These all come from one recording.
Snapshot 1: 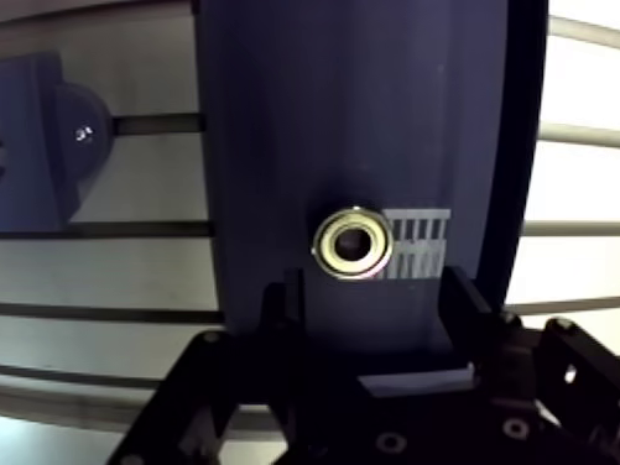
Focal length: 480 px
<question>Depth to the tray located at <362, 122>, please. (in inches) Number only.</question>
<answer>7.4</answer>
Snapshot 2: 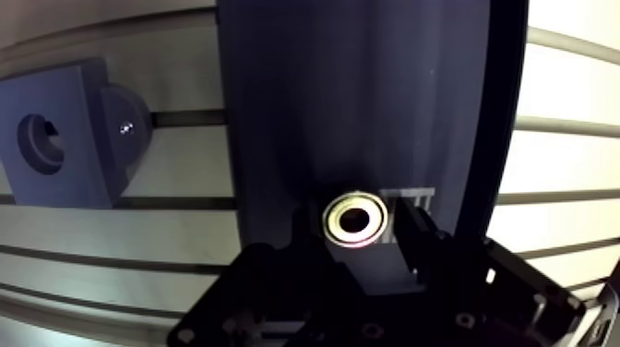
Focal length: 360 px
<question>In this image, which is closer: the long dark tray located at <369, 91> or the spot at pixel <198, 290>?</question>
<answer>long dark tray located at <369, 91></answer>
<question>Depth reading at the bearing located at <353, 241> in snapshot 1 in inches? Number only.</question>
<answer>8.1</answer>
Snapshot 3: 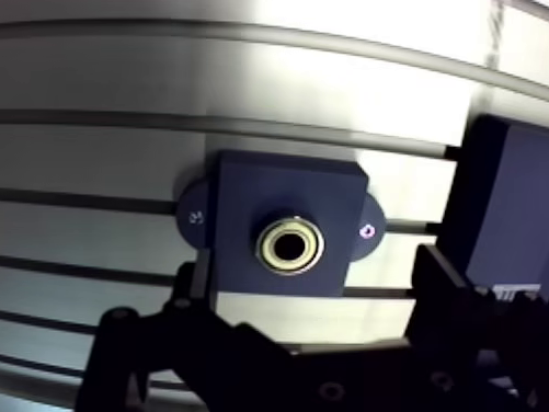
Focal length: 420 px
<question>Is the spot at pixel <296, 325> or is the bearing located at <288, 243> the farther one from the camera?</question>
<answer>spot at pixel <296, 325></answer>
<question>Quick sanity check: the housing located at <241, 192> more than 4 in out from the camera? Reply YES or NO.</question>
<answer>YES</answer>
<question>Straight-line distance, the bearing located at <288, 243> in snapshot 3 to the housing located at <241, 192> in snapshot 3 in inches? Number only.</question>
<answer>1.4</answer>
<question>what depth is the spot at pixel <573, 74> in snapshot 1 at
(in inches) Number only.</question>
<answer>7.3</answer>
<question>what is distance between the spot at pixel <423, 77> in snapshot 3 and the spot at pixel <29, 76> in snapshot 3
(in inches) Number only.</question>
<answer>8.5</answer>
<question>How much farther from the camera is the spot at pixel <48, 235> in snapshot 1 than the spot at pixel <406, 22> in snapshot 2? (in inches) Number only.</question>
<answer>2.8</answer>
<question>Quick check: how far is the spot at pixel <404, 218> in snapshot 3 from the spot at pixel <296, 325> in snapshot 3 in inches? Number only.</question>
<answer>4.0</answer>
